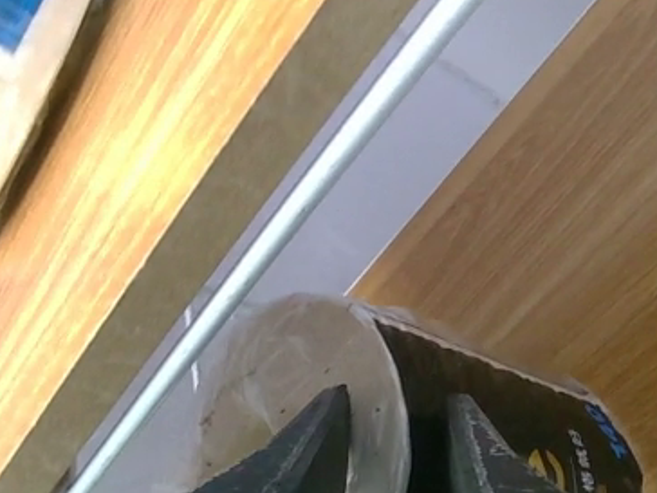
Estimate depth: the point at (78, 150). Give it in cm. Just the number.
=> 14.4
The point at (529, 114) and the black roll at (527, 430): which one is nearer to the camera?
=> black roll at (527, 430)
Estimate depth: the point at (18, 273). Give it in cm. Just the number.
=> 15.0
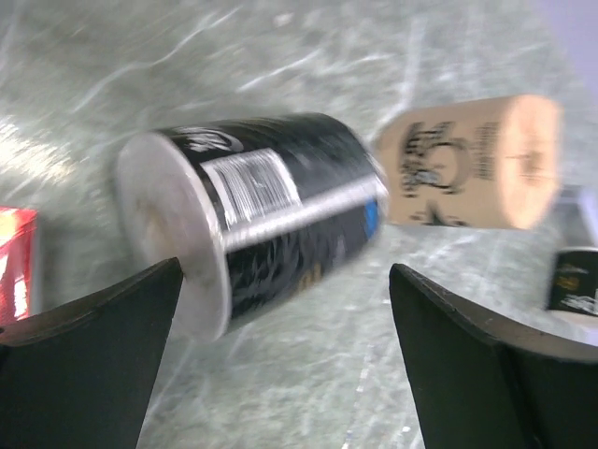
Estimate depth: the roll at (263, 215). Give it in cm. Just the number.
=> 14.6
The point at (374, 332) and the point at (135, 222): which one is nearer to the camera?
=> point at (135, 222)
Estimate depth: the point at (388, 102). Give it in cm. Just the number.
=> 33.9
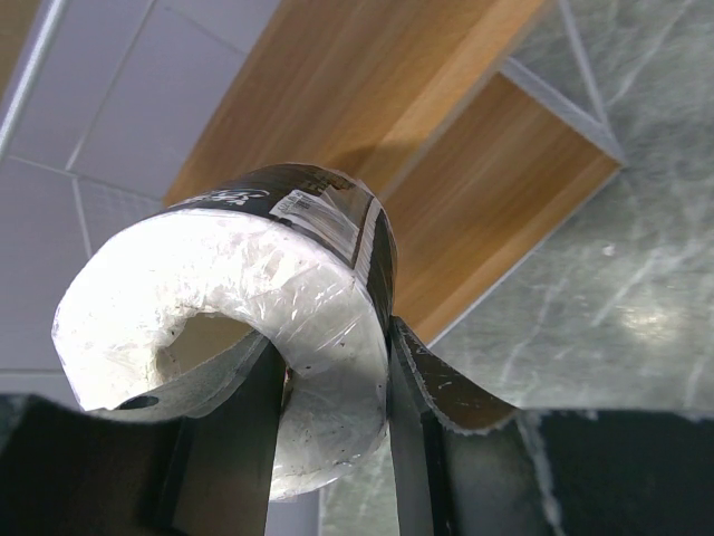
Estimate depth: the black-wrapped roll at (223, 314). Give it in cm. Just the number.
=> 12.0
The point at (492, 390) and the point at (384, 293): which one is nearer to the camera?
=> point at (384, 293)
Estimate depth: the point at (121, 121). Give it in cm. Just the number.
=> 41.0
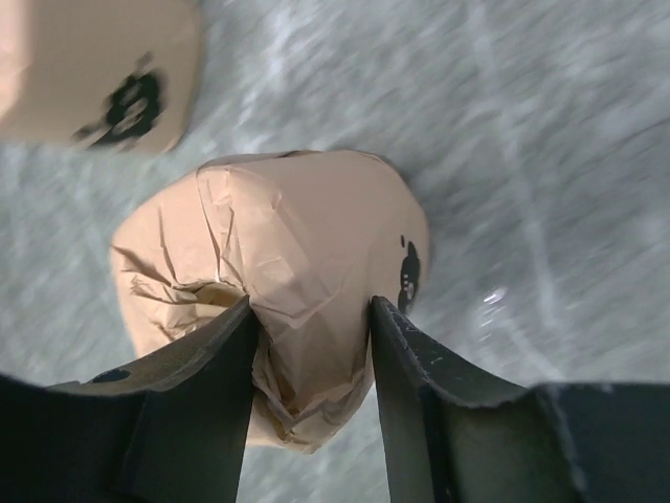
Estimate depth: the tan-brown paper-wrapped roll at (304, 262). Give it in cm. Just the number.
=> 12.4
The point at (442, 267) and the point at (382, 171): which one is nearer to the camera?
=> point at (382, 171)
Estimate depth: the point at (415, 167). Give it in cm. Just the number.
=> 22.4
